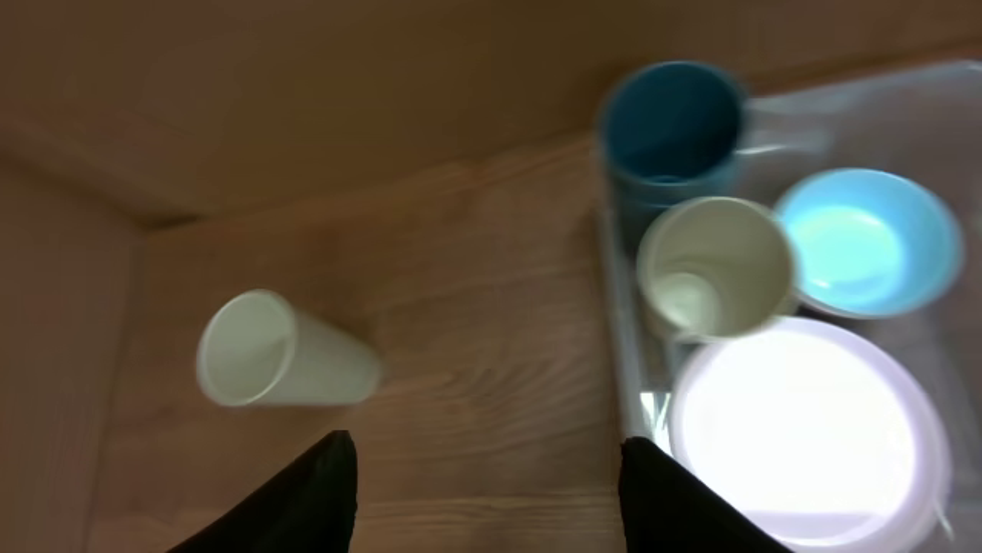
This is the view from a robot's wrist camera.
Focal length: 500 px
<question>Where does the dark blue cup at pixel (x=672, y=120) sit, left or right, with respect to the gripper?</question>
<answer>right</answer>
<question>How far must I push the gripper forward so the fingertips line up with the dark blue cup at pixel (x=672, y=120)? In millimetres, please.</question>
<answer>295</answer>
